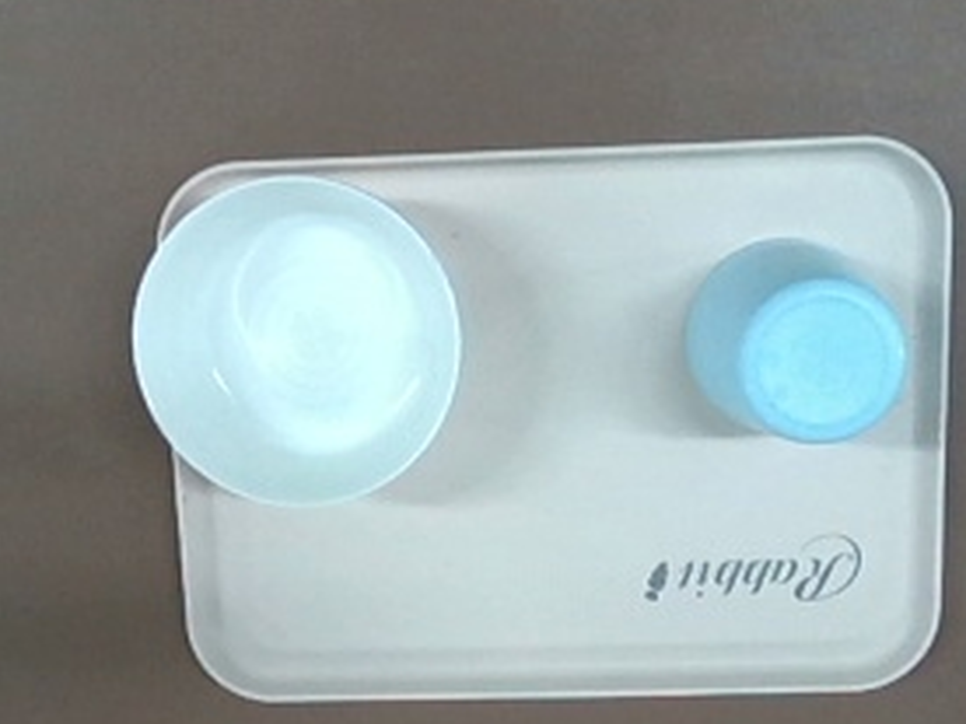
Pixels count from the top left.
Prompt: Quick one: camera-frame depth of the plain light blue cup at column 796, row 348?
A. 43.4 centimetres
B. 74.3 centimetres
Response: A

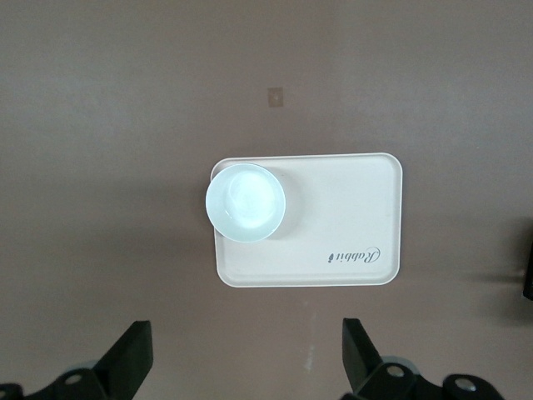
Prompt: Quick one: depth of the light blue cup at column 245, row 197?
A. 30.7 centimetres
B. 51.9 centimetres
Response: B

